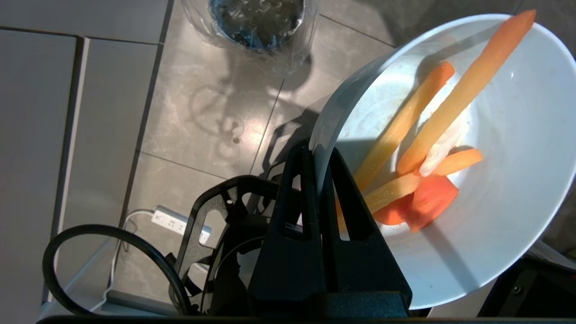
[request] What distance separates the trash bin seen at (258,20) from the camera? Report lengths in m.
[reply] 0.66 m.
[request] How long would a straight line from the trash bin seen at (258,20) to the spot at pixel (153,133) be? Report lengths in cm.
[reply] 52 cm.
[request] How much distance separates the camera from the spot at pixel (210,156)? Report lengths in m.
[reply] 0.99 m.
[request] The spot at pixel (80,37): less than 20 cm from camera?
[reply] No.
